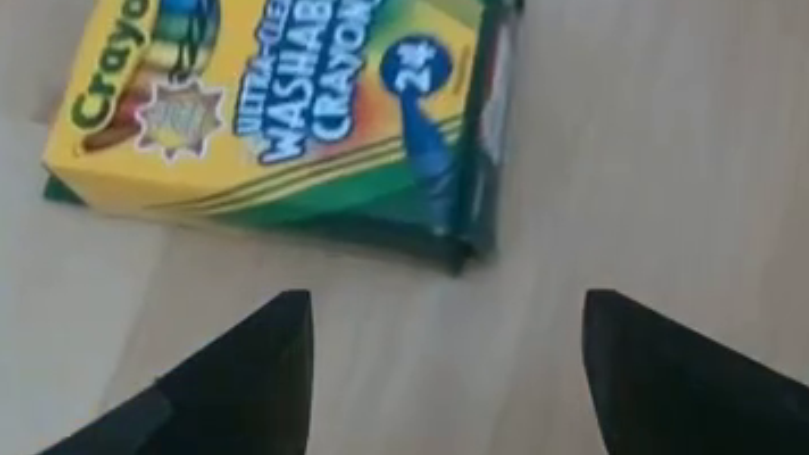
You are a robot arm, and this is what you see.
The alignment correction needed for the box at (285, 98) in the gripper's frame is 3.3 cm left and 2.0 cm up.
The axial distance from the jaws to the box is 6.5 cm.
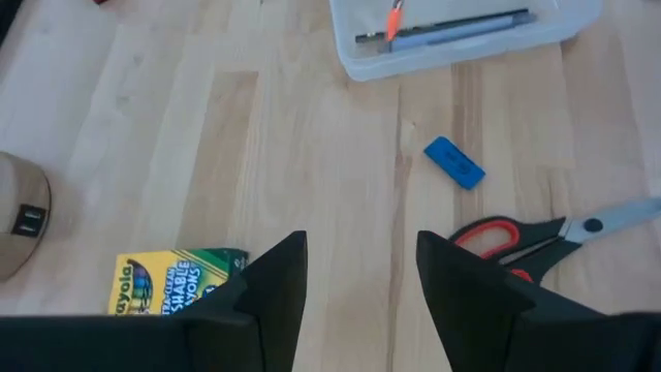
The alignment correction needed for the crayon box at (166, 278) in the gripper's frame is 13.9 cm left and 9.7 cm down.
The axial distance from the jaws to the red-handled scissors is 11.8 cm.
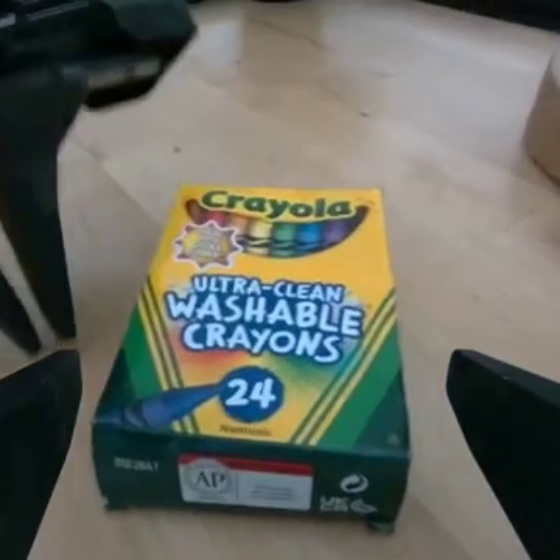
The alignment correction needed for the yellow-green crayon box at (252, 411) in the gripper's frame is 0.2 cm left and 1.2 cm down.
